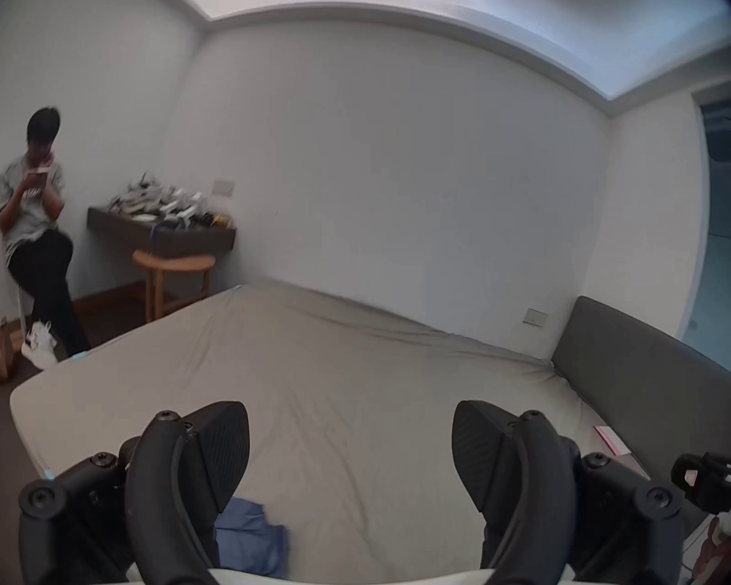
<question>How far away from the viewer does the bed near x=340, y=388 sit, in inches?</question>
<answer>~29.4 in</answer>
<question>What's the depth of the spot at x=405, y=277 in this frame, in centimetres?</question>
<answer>~147.3 cm</answer>
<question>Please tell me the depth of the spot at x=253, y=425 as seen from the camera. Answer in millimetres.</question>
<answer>~505 mm</answer>
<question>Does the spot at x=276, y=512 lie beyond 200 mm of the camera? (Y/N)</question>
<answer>Y</answer>
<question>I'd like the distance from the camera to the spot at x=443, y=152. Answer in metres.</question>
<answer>~1.286 m</answer>
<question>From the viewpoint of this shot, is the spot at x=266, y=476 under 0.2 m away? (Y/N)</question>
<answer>N</answer>
